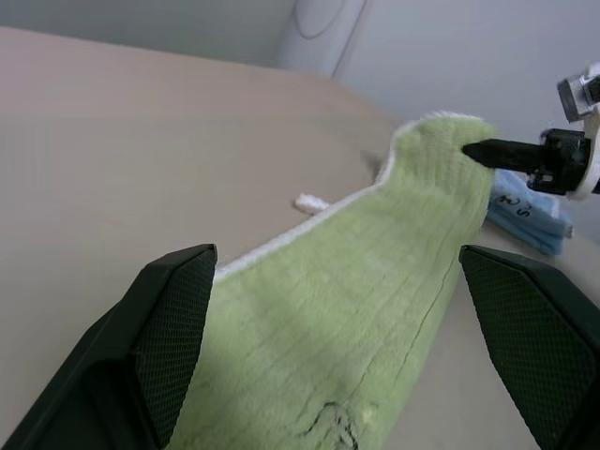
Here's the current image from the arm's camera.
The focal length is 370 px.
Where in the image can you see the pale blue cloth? 527,204
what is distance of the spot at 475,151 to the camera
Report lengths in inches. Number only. 13.8
